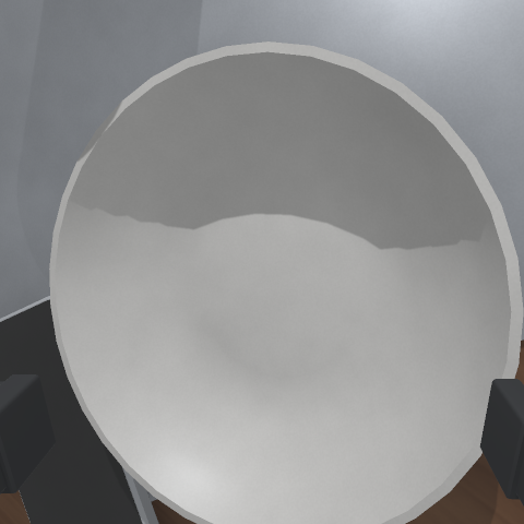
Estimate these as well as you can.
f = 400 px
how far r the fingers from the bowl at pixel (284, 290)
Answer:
6.9 cm
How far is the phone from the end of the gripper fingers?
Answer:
15.5 cm
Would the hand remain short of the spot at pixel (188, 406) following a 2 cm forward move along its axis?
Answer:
Yes
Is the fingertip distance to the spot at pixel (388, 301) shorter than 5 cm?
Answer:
No
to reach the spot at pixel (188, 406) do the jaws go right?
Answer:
No
